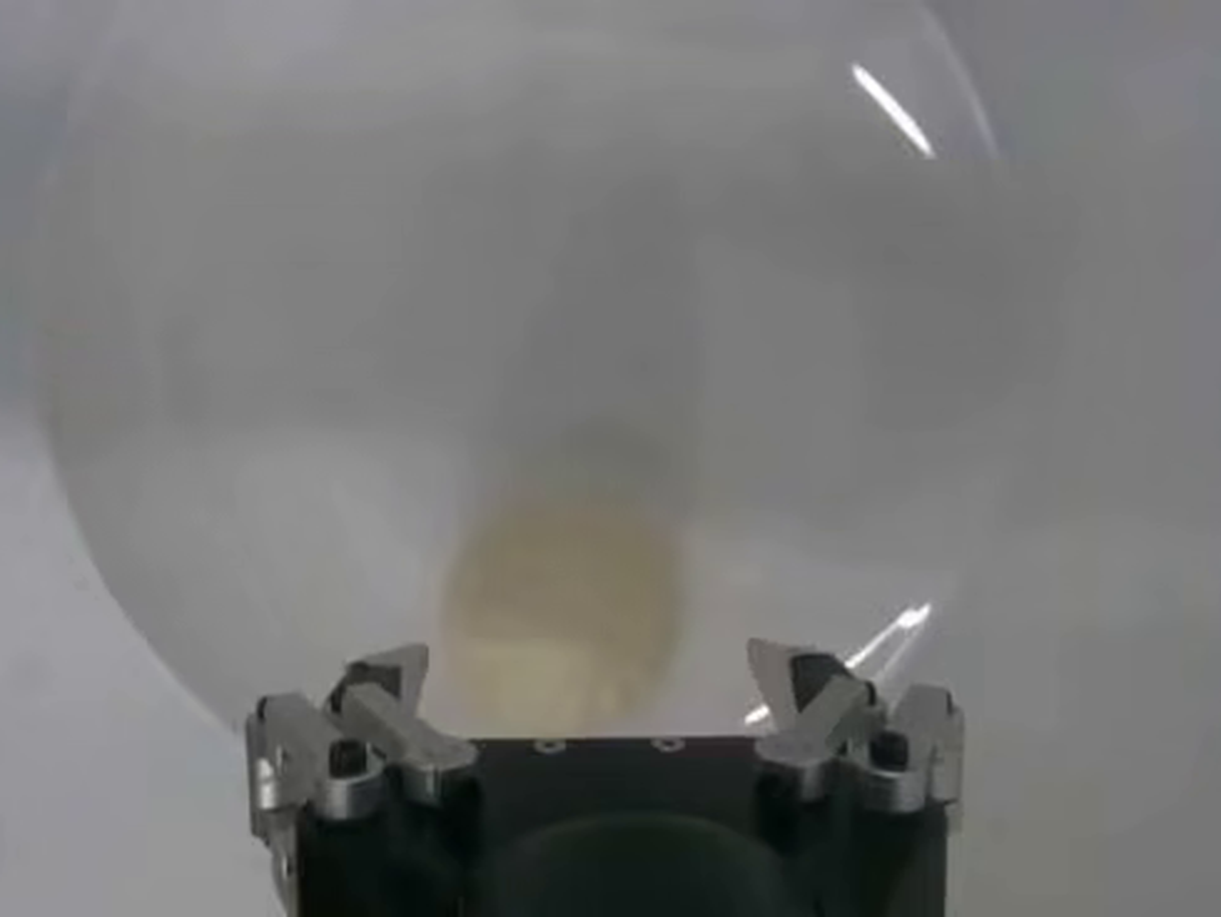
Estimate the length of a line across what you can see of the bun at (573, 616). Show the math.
Actual size ~ 8.3 cm
Endpoints: (444, 616), (681, 616)
Size in the image = 681 - 444 = 237 px
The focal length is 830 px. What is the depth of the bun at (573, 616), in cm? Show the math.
Depth = focal length * actual size / size in the image = 830 * 8.3 / 237 = 29.1 cm
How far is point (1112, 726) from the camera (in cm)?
33.4
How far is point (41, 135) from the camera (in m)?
0.246
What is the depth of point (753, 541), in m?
0.293
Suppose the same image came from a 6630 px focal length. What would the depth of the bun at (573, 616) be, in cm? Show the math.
Depth = focal length * actual size / size in the image = 6630 * 8.3 / 237 = 232.2 cm
